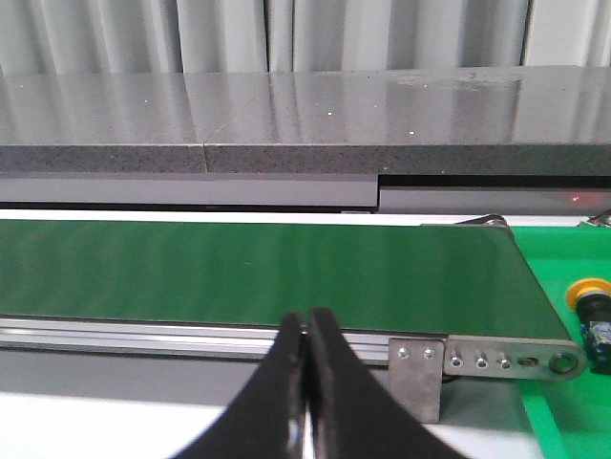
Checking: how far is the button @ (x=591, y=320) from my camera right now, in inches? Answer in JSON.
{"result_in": 14.1}
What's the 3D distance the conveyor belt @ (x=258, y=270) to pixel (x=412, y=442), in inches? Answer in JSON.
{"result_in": 12.0}
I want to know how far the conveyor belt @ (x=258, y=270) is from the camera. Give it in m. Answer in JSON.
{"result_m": 0.365}
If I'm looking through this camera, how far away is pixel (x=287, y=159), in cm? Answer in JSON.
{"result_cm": 58.5}
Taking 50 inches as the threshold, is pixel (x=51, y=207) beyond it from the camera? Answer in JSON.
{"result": false}
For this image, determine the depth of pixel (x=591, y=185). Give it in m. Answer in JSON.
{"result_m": 0.575}
